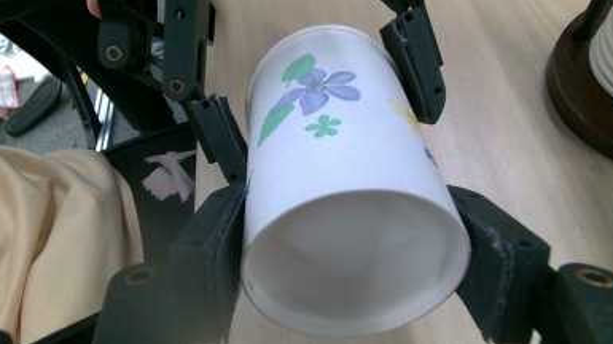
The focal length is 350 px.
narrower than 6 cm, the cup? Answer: Yes.
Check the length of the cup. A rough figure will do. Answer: 9 cm.
